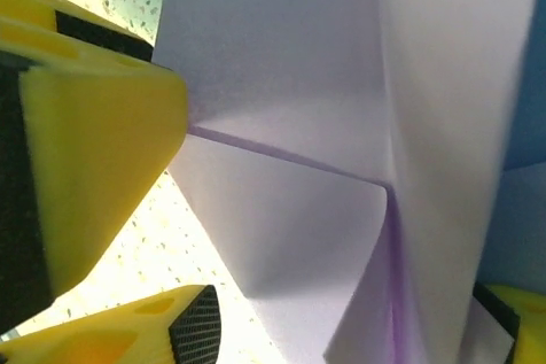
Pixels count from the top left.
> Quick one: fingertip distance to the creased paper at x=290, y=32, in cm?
Measured at the fingertips, my distance to the creased paper at x=290, y=32 is 5.9 cm.
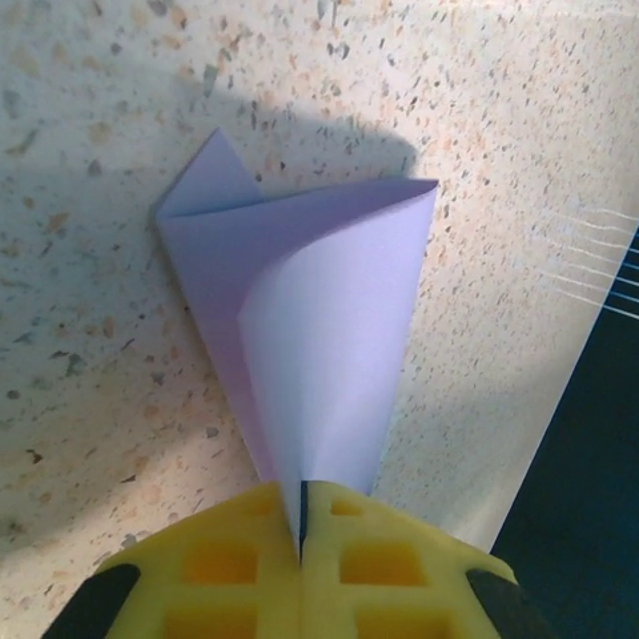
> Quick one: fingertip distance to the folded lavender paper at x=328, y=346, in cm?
Measured at the fingertips, my distance to the folded lavender paper at x=328, y=346 is 3.7 cm.
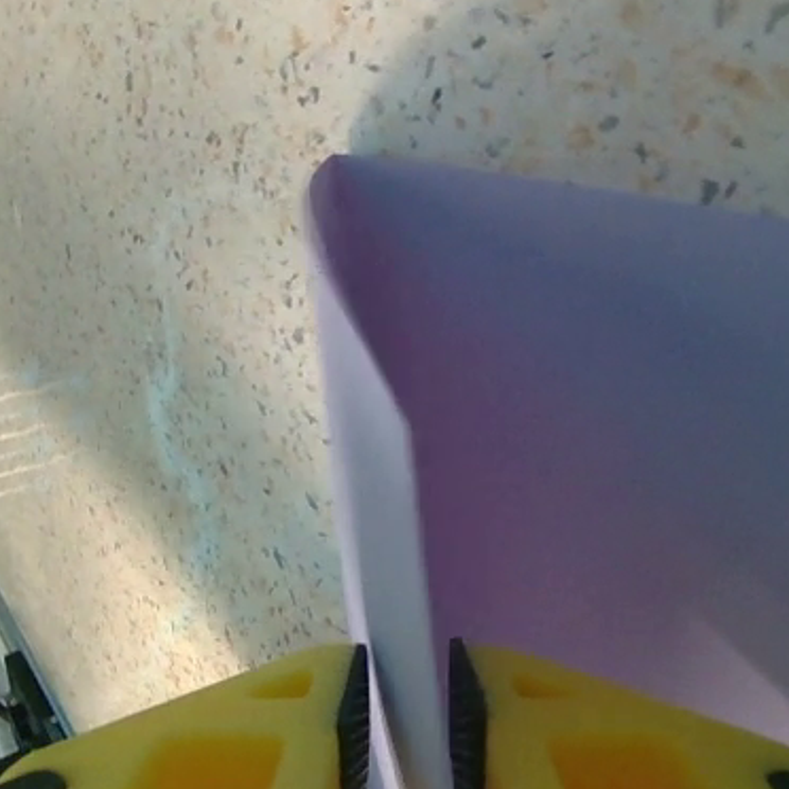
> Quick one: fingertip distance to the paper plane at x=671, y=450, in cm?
Measured at the fingertips, my distance to the paper plane at x=671, y=450 is 4.0 cm.
